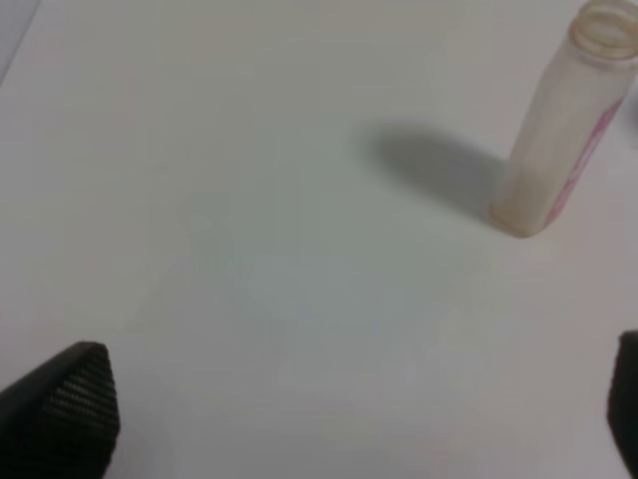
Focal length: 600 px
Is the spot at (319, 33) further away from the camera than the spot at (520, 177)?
yes

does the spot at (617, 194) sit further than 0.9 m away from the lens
no

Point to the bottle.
(562, 129)

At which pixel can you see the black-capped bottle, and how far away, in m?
I can't find the black-capped bottle in this picture.

